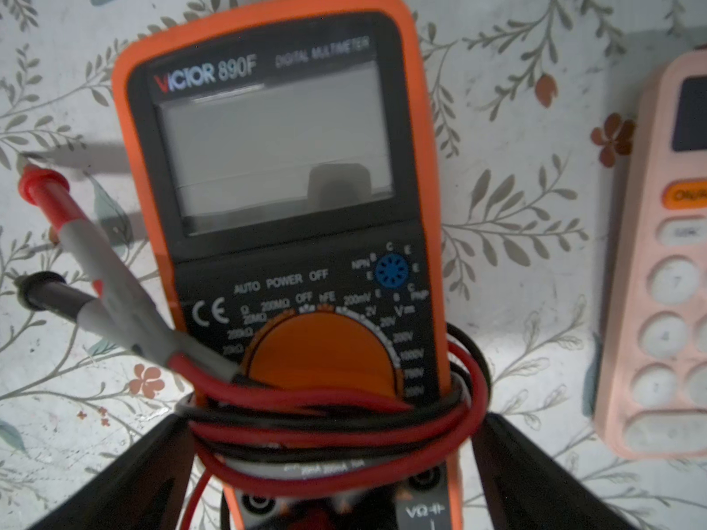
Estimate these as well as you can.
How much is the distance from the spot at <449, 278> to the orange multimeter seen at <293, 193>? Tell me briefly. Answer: Approximately 0.077 m.
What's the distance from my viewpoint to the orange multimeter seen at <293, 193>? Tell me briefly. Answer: It's roughly 0.076 m from the lens.
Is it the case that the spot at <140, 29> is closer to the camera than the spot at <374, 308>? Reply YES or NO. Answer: NO
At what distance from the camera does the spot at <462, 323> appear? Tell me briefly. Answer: About 0.129 m.
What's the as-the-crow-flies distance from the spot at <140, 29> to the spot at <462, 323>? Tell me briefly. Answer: ~0.166 m
